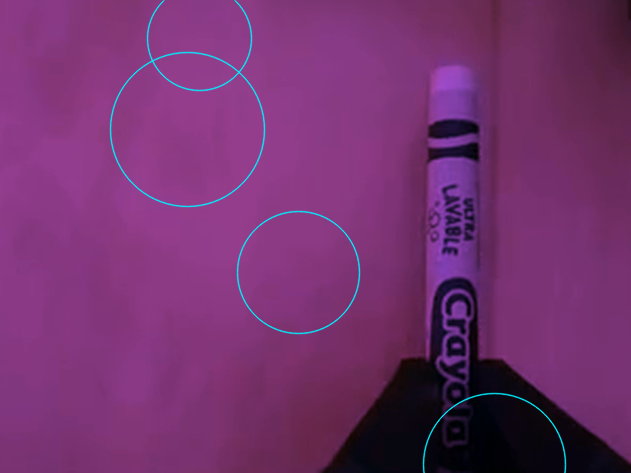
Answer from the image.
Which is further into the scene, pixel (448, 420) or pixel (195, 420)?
Pixel (195, 420).

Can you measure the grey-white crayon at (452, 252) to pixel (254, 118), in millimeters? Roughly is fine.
About 46 mm.

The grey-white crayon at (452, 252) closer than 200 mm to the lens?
Yes.

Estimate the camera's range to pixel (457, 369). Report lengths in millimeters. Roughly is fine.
About 99 mm.

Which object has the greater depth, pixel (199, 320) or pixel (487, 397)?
Pixel (199, 320).

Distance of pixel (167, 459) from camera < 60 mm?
No.

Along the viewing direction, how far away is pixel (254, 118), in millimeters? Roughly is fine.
About 129 mm.

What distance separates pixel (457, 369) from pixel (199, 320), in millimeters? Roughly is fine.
About 46 mm.

